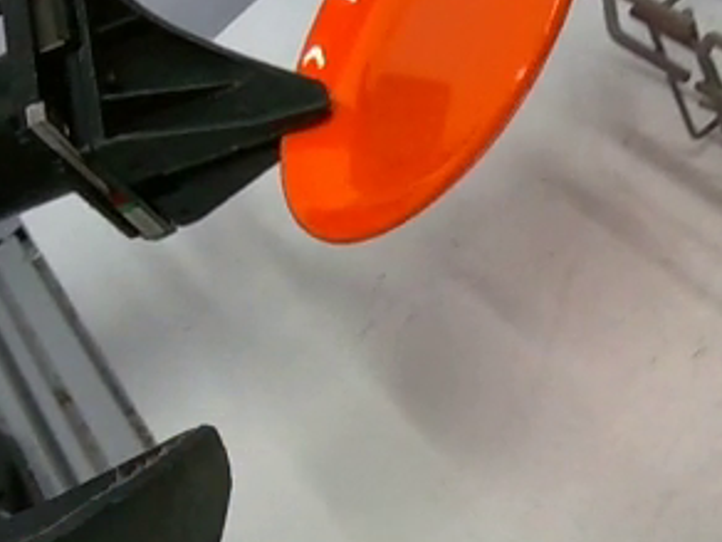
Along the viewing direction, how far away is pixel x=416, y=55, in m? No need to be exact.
0.34 m
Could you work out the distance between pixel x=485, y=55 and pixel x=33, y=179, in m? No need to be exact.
0.18 m
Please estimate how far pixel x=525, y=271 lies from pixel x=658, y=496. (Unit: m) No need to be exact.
0.13 m
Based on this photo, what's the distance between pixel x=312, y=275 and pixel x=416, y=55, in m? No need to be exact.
0.20 m
